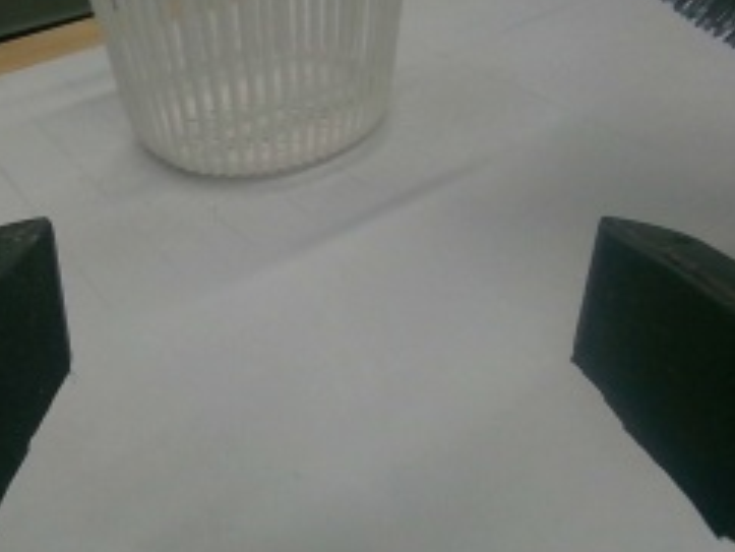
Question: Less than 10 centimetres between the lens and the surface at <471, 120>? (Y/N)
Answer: N

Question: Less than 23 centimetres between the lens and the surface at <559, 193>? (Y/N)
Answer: N

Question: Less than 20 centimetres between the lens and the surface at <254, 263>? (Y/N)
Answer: N

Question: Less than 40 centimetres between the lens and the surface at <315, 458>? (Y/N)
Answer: Y

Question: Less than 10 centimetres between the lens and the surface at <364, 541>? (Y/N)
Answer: N

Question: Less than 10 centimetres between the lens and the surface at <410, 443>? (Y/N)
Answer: N

